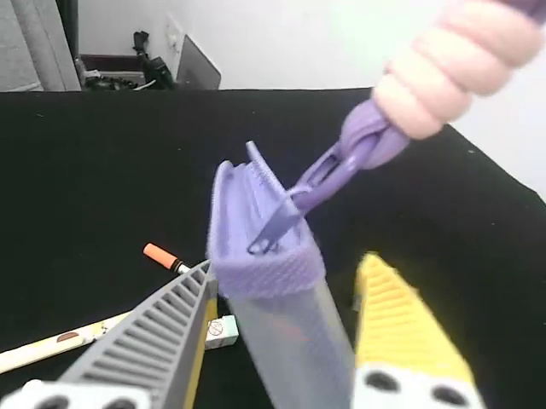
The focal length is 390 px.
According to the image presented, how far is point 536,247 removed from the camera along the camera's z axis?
1.505 feet

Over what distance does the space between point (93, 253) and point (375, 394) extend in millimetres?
271

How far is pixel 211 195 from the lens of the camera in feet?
1.233

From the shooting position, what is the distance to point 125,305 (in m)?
0.276

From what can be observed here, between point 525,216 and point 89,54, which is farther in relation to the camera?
point 89,54

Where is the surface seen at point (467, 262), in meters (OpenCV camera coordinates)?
(0.213, 0.065, 0.407)

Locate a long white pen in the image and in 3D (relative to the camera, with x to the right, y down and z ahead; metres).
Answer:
(50, 345), at (-0.131, 0.090, 0.240)

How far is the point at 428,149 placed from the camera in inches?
22.10

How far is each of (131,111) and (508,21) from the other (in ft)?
1.360

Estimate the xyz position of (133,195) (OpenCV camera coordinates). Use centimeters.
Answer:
(-11.7, -0.4, 34.9)

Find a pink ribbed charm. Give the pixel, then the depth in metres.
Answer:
[461, 69], 0.082 metres

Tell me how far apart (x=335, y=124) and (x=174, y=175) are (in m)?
0.260

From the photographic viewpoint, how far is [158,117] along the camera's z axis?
0.442m

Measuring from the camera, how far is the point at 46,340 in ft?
0.796

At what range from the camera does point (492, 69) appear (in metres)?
0.081

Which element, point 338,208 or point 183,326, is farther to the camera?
point 338,208

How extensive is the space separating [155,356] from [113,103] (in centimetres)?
40.5

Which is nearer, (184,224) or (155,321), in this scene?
(155,321)

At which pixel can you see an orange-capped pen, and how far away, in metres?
(161, 256), 0.309 metres

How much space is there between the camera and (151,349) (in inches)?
3.46
